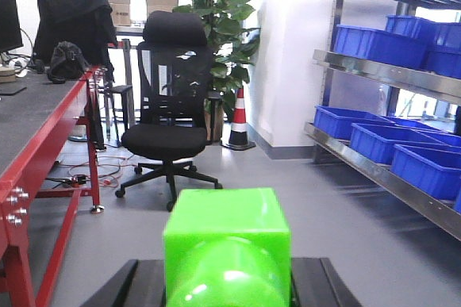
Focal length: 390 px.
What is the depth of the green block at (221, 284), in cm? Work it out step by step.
Real span ≈ 2.8 cm
Edges: (165, 284), (290, 284)
Span in the image = 290 - 165 = 125 px
Distance from the camera = focal length · real span / span in the image = 390 · 2.8 / 125 = 8.7 cm
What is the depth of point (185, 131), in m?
2.549
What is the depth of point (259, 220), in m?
0.094
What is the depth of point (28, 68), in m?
2.017
